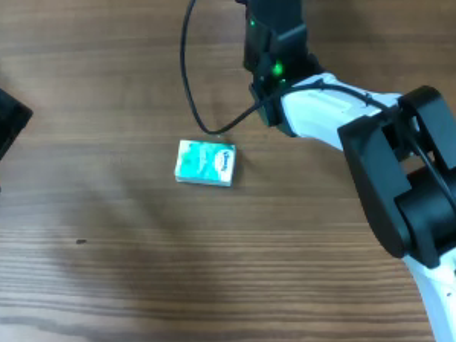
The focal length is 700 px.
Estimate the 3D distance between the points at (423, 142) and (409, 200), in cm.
7.4
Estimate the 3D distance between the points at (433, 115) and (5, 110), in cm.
40.5
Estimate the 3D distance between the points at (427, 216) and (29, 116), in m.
0.388
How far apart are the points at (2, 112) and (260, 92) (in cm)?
28.5
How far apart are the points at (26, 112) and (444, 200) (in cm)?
40.2
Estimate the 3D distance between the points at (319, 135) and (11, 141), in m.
0.313
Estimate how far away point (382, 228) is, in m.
0.610
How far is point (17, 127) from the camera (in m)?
0.689
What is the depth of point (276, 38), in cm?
72.8
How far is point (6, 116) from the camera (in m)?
0.687
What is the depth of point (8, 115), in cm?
68.7
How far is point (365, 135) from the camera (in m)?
0.582
